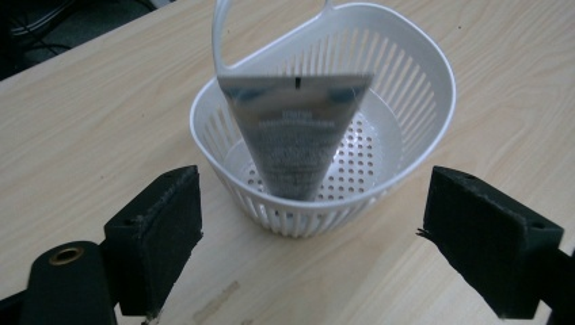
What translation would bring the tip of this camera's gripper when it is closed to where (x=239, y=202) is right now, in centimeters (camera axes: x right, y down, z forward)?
(-4.3, 2.1, 9.1)

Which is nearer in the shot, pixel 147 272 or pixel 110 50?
pixel 147 272

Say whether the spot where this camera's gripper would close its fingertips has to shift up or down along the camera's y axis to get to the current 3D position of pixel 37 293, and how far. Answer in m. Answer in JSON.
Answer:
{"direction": "down", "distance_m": 0.017}

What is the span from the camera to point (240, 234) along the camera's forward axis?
0.231 meters

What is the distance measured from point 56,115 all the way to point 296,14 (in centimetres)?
27.6

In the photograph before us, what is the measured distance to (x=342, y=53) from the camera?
23.4 centimetres

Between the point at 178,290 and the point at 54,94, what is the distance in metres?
0.237

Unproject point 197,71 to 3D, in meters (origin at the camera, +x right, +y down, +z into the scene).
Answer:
(-0.093, -0.095, 0.306)

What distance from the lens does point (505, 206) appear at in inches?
2.77

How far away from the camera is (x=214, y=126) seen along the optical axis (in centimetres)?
19.0

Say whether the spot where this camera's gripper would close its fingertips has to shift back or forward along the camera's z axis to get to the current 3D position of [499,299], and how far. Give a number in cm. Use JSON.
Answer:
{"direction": "back", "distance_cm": 4.2}

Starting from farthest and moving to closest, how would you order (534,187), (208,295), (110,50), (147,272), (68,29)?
(68,29)
(110,50)
(534,187)
(208,295)
(147,272)

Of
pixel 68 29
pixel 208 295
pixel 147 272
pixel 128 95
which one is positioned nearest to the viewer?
pixel 147 272

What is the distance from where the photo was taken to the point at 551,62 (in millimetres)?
317

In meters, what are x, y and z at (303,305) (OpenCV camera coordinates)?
(0.012, 0.103, 0.210)

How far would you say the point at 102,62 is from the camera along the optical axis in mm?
311

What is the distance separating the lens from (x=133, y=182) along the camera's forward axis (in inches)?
9.86

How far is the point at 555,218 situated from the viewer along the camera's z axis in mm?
240

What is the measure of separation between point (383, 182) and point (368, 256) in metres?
0.061

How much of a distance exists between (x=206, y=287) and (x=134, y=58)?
0.818ft

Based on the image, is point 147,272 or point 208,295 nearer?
point 147,272

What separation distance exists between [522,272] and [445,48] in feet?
1.062

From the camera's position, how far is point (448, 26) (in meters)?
0.340

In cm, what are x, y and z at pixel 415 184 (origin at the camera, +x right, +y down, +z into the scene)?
(11.1, 2.0, 25.2)

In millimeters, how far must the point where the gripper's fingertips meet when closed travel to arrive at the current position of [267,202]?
39

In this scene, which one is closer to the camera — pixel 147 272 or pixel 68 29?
pixel 147 272

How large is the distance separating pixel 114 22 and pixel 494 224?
1.584m
